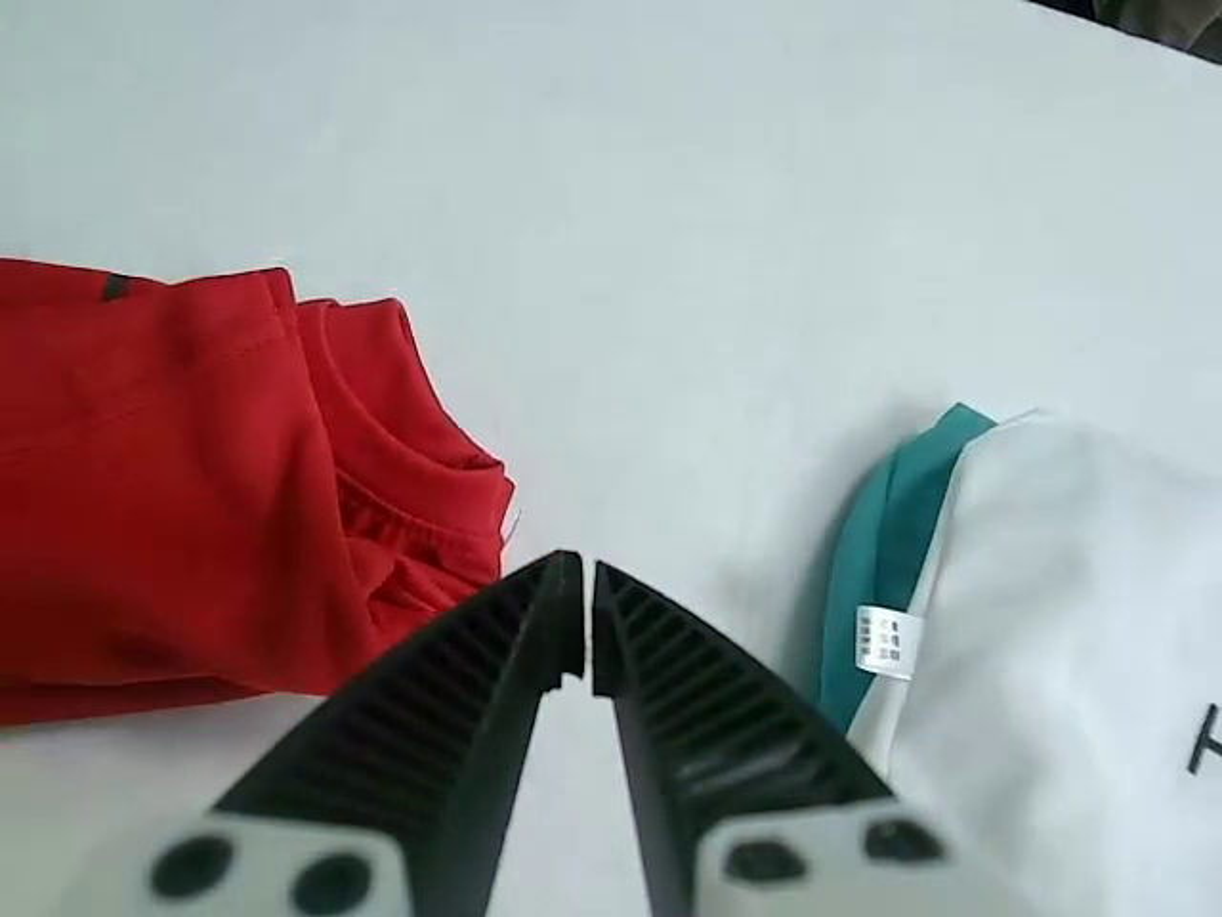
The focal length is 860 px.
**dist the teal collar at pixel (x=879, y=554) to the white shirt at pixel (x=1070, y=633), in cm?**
5 cm

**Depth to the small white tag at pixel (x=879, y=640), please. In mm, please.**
191 mm

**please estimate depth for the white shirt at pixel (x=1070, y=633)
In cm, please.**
19 cm

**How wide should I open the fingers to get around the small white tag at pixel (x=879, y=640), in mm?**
14 mm

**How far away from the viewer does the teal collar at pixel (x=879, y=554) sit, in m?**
0.23 m

